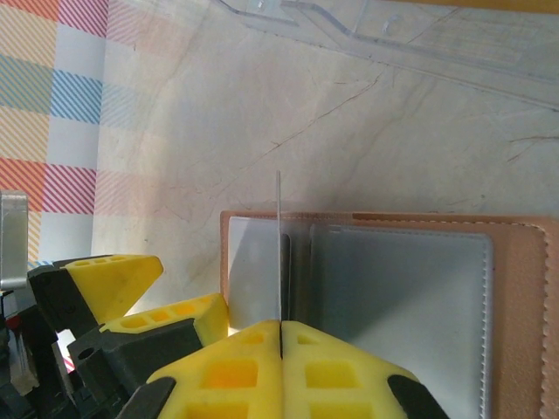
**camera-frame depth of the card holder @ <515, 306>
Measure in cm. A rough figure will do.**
About 9 centimetres.

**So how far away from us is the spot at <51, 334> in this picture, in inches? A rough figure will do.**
It's 7 inches away.

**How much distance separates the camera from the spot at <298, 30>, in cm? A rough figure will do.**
Maybe 17 centimetres.

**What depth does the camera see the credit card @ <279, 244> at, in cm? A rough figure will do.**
I'd say 15 centimetres.

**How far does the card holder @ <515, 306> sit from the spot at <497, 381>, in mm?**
20 millimetres or so.

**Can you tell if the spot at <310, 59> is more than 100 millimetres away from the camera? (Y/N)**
Y

